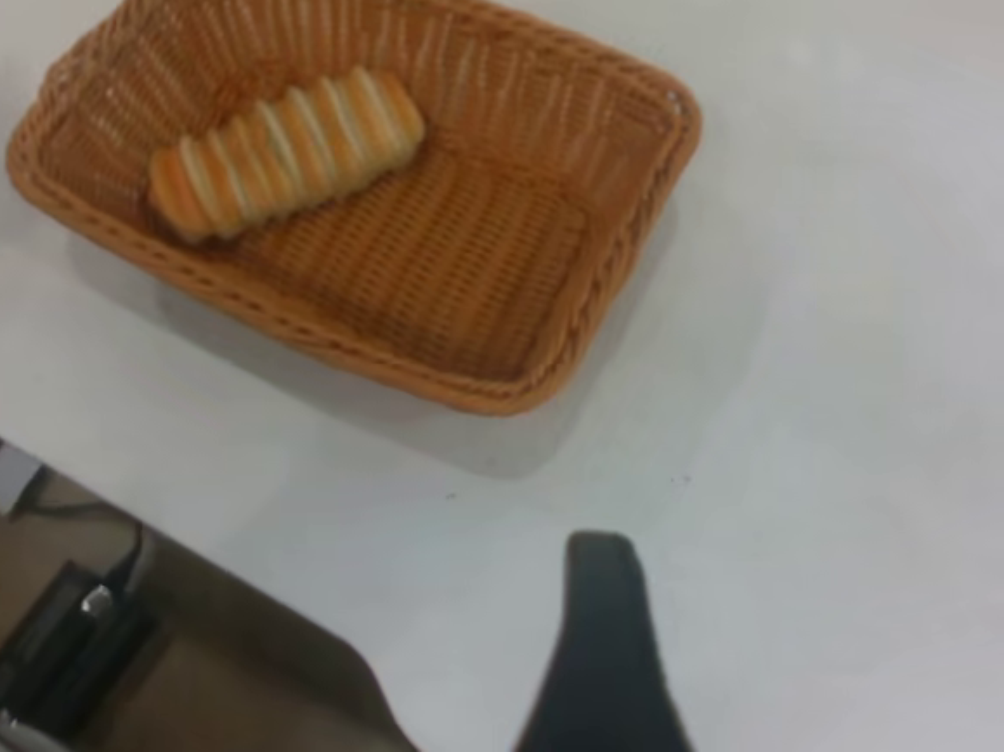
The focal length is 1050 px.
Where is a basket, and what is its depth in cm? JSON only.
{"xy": [623, 267], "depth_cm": 46.2}
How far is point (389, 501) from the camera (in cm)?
52.2
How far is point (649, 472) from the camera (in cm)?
52.3
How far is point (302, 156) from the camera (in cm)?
54.6
